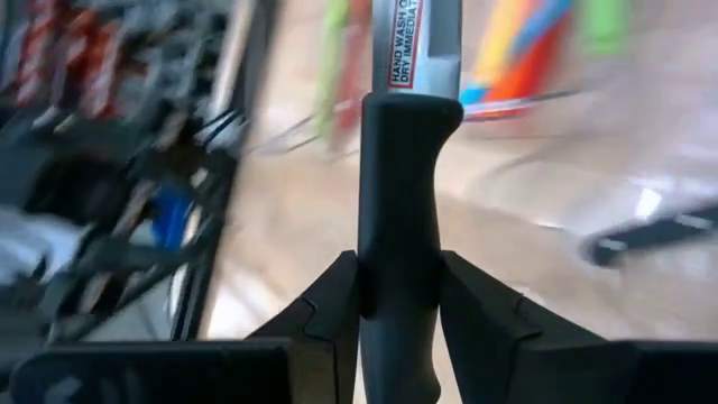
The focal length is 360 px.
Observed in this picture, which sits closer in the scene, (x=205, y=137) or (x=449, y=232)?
(x=449, y=232)

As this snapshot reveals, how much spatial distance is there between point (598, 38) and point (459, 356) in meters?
0.274

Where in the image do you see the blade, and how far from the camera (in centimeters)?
[415,45], 8.3 centimeters

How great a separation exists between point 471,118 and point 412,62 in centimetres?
25.3

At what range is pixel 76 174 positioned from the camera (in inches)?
10.04

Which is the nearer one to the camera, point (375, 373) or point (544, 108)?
point (375, 373)

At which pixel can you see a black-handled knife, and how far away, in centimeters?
[395, 168], 8.7 centimeters

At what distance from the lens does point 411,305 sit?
0.307 ft

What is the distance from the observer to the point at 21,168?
0.224 m

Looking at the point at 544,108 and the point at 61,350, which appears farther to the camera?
the point at 544,108

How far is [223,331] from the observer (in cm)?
59.1

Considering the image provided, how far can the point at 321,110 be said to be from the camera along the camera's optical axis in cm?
47.9

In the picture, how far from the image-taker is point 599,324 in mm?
232

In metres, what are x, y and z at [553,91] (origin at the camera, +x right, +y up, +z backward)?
(0.146, 0.086, -0.273)

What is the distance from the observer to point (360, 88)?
426 mm

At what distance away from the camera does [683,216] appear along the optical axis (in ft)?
0.686

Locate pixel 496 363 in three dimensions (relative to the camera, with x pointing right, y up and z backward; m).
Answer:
(0.024, -0.028, -0.065)

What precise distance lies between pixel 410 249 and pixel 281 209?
1.467ft

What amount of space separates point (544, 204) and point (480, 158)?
0.218ft
